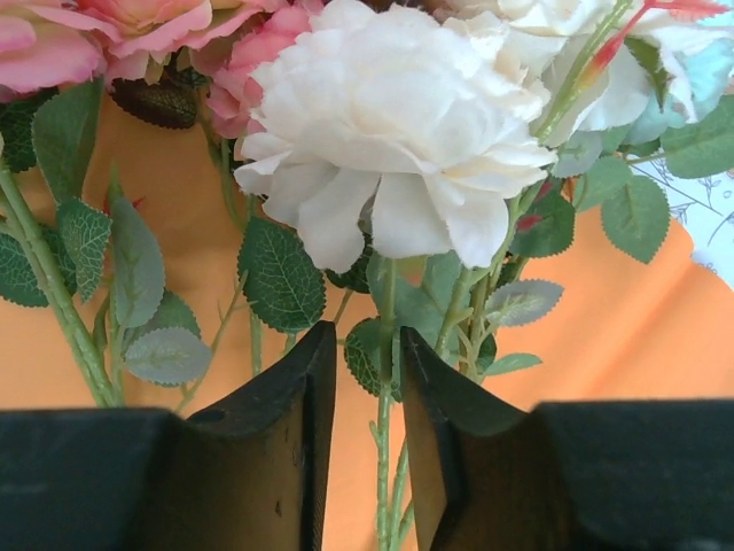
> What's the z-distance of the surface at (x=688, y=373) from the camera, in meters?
Approx. 0.267 m.
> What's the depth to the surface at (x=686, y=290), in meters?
Approx. 0.261 m.
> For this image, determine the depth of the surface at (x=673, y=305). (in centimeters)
Approx. 25.8 cm.
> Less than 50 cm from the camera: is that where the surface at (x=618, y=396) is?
Yes.
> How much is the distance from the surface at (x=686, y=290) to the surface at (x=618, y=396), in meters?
Approx. 0.077 m.
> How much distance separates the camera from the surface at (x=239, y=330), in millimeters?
Approx. 179 mm.
